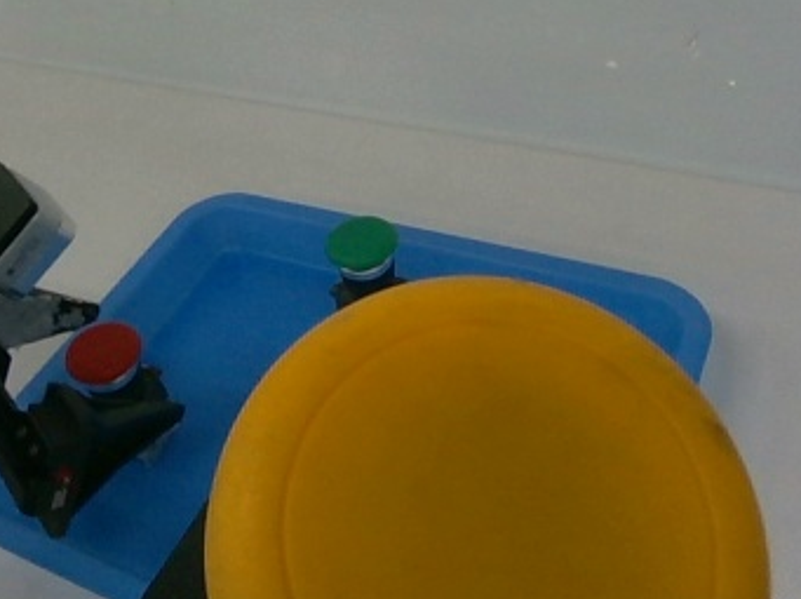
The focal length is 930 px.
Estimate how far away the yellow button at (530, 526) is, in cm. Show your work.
Actual size: about 4.0 cm
Edge pixels: (205, 526), (764, 526)
Size in the image = 764 - 205 = 559 px
Depth = focal length * actual size / size in the image = 930 * 4.0 / 559 = 6.7 cm
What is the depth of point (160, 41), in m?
0.81
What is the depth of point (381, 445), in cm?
6.6
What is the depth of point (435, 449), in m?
0.07
